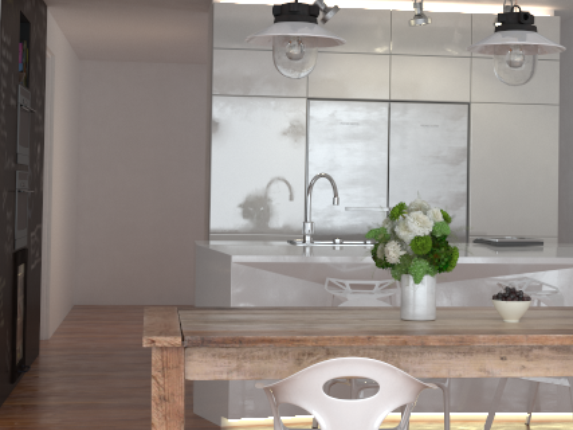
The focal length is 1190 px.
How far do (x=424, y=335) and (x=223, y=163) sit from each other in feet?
13.7

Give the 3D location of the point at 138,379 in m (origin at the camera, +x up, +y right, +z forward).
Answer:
(-1.03, -0.92, 7.61)

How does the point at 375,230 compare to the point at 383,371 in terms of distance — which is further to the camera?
the point at 375,230

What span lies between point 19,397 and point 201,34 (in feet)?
13.4

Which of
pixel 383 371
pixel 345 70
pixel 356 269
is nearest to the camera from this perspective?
pixel 383 371

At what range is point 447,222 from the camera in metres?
4.35

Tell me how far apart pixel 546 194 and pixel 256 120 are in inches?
81.4

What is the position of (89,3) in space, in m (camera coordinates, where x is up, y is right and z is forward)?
(1.50, -1.40, 8.50)

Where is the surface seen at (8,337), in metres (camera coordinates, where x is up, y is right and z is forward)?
(-0.69, -1.57, 6.91)

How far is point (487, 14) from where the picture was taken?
26.5 ft

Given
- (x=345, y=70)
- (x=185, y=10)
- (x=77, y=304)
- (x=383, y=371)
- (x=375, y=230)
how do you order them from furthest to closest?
(x=77, y=304)
(x=185, y=10)
(x=345, y=70)
(x=375, y=230)
(x=383, y=371)

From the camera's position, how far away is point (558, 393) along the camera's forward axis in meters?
6.22

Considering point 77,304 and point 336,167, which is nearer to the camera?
point 336,167

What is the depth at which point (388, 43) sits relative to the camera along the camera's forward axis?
8.00m

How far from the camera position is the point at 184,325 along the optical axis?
4109 millimetres

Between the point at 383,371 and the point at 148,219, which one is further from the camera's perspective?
the point at 148,219

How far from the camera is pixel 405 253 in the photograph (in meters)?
4.25

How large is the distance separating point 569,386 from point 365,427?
2.47 metres

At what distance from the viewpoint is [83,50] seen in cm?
1144

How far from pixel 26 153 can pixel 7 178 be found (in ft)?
2.74

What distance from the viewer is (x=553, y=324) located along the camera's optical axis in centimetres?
425

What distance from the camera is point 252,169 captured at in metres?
7.93

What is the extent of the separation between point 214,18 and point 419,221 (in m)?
3.97
